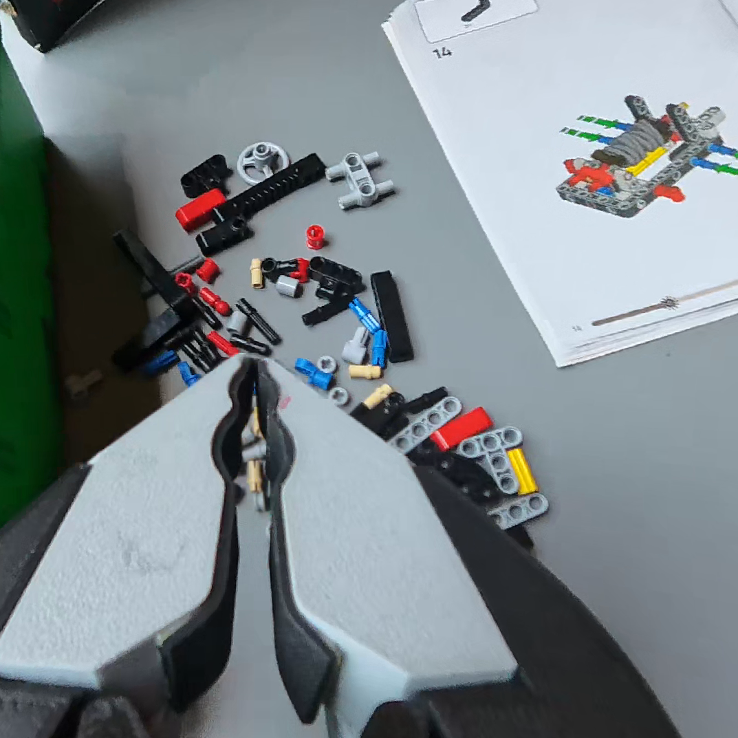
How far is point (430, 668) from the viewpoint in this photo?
65 millimetres

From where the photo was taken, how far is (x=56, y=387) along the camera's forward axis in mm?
203

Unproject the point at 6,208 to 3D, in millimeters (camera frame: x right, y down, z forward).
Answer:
(-130, -57, 179)

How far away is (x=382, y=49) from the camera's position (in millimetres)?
289

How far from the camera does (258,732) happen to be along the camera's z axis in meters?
0.179

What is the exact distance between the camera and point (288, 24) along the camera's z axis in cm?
29.0

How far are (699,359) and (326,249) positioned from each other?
0.153 metres

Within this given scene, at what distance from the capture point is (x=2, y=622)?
0.059 meters

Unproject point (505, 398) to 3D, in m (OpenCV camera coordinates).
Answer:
(0.049, 0.013, 0.233)

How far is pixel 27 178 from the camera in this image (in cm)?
21.2

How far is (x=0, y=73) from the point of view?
7.87 inches

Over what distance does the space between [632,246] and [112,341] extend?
8.67 inches

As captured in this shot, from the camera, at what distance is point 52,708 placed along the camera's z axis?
5.2 centimetres

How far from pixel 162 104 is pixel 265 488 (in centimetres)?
19.6

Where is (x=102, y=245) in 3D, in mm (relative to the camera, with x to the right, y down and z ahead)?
(-123, -56, 237)
